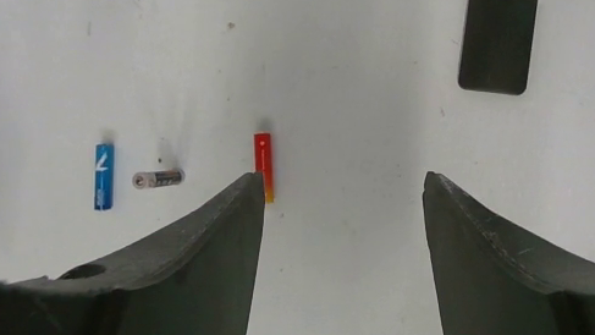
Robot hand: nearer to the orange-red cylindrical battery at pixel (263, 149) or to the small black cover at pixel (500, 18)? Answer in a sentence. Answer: Of the two candidates, the orange-red cylindrical battery at pixel (263, 149) and the small black cover, the one nearest the TCP is the orange-red cylindrical battery.
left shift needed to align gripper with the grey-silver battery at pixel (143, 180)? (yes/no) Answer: Yes
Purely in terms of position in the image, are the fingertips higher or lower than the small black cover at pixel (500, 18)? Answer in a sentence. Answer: In the image, the fingertips appear lower than the small black cover at pixel (500, 18).
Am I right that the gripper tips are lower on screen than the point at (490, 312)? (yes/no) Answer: No.
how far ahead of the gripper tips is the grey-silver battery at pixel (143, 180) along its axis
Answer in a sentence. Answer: In the gripper's forward direction, the gap from the tips to the grey-silver battery at pixel (143, 180) measures 79 mm.
